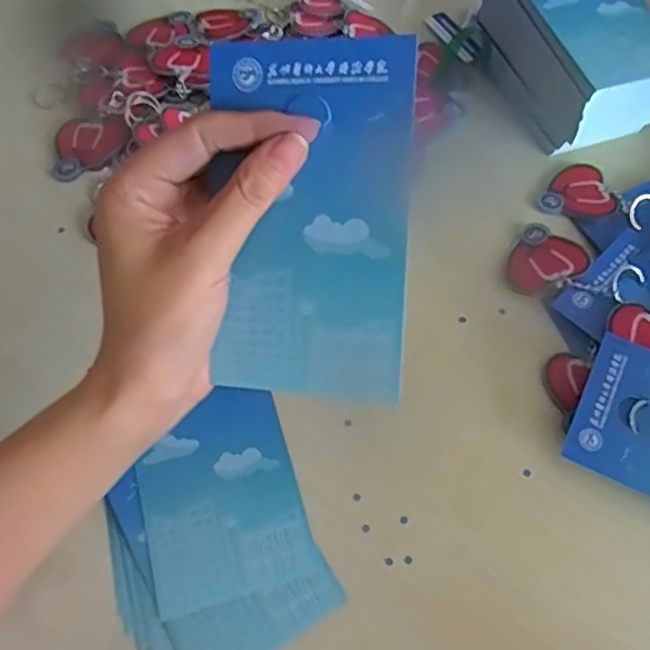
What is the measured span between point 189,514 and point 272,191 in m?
0.177

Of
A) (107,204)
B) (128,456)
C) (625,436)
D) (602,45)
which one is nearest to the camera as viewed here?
(107,204)

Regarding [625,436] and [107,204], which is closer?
[107,204]

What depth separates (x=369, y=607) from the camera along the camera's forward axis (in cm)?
30.8

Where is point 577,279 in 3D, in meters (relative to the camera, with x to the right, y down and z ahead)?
(0.157, -0.028, 0.396)

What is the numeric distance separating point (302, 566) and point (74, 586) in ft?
0.362

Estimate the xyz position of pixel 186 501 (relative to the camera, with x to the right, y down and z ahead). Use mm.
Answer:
(-71, 91, 326)

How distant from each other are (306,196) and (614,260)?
0.244 meters

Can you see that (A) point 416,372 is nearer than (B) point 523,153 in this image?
Yes

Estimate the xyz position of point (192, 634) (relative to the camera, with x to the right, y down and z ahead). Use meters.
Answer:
(-0.062, 0.145, 0.298)

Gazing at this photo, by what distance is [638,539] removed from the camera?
32.8 centimetres

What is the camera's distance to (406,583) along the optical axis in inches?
12.41

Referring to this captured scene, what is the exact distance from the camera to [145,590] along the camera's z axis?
306 millimetres

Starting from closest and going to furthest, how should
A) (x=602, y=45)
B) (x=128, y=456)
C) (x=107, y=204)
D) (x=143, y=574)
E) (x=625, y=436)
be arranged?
(x=107, y=204) → (x=128, y=456) → (x=143, y=574) → (x=625, y=436) → (x=602, y=45)

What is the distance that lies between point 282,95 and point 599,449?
0.803 ft

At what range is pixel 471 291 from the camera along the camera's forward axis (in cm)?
40.1

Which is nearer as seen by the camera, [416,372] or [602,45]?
[416,372]

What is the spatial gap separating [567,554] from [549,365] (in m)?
0.108

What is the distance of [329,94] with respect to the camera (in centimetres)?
23.6

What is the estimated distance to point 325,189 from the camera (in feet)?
0.798

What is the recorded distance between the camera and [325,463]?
342mm

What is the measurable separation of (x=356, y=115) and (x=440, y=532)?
0.214 meters

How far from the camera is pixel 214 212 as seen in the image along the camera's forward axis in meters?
0.232
